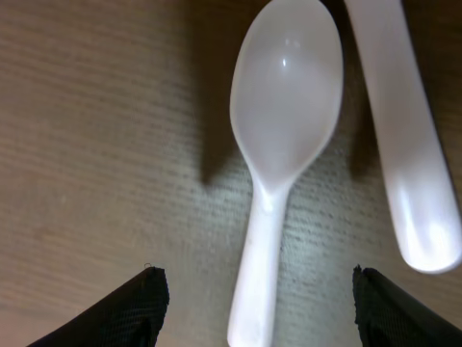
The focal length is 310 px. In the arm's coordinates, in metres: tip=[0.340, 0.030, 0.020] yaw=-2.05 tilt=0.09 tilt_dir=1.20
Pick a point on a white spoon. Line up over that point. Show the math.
White spoon: pixel (289, 68)
Going straight down, the gripper lands at: (260, 225)
Offset right in the image ~ 0.007 m
Offset up in the image ~ 0.061 m
Image right, in the arm's axes = (cos(yaw), sin(yaw)) = (cos(-2.05), sin(-2.05)) = (-0.461, -0.887)
Image up, in the arm's axes = (-sin(yaw), cos(yaw)) = (0.887, -0.461)
Move = offset right * image right + offset up * image up = 0.007 * (-0.461, -0.887) + 0.061 * (0.887, -0.461) = (0.051, -0.034) m
Goal = tip + move = (0.340, 0.030) + (0.051, -0.034) = (0.391, -0.004) m
Length of the move = sqrt(0.051**2 + (-0.034)**2) = 0.061 m
Lined up to begin with (within 0.02 m)? 0.061 >= 0.02, so no
